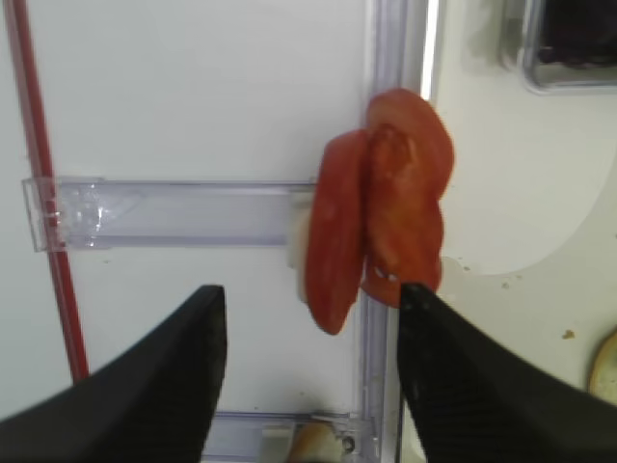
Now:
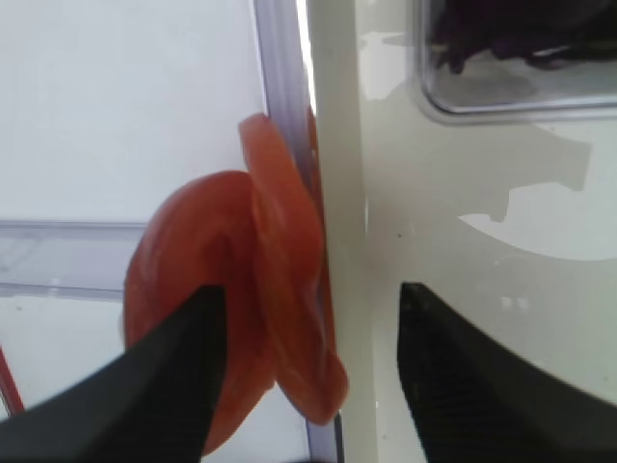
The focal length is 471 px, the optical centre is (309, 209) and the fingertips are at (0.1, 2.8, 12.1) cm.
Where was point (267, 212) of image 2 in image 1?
[411, 151]
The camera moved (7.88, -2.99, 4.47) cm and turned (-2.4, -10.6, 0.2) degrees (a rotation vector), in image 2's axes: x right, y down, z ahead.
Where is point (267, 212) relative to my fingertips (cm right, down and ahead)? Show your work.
In image 1: (411, 151)
Lens distortion: small
Corrected for the turn = (411, 151) rotated by (2.4, 10.6, -0.2) degrees = (508, 126)
Disparity in x = 508 − 267 = 241 px
Pixels from centre = 508 − 309 = 199 px
Depth = (focal length × move right − pixels from centre × move ahead) ÷ disparity = (471 × 7.88 − 199 × 4.47) ÷ 241 = (3711.48 − 889.53) ÷ 241 = 2821.95 ÷ 241 = 11.7 cm
Right of the camera = (x − centre x) × depth ÷ focal length = (267 − 309) × 11.7 ÷ 471 = -1.0 cm
Down from the camera = (y − centre y) × depth ÷ focal length = (212 − 209) × 11.7 ÷ 471 = 0.1 cm
Offset = (right, down, depth) − fingertips = (-1.0, 0.1, 11.7) − (0.1, 2.8, 12.1) = (-1.1, -2.7, -0.4) cm
Between the fingers? no
